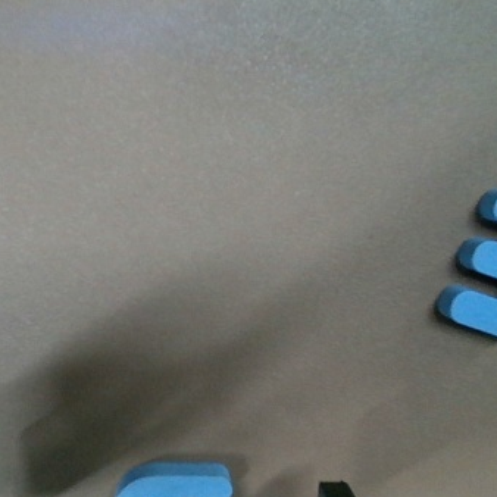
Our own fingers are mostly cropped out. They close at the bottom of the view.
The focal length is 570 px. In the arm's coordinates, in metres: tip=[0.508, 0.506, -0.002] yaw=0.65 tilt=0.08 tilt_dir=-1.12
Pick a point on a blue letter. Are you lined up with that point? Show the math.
Blue letter: at (152, 488)
Spot straight below the gripper: (152, 491)
Offset right in the image ≈ 0.001 m
Offset up in the image ≈ 0.006 m
Image right, in the arm's axes = (cos(yaw), sin(yaw)) = (cos(0.65), sin(0.65)) = (0.796, 0.605)
Image up, in the arm's axes = (-sin(yaw), cos(yaw)) = (-0.605, 0.796)
Move = offset right × image right + offset up × image up = 0.001 × (0.796, 0.605) + 0.006 × (-0.605, 0.796) = (-0.003, 0.005) m
New position = tip + move = (0.508, 0.506) + (-0.003, 0.005) = (0.505, 0.511) m
Length of the move = √((-0.003)² + 0.005²) = 0.006 m
Lined up (within 0.02 m)? 0.006 < 0.02, so yes
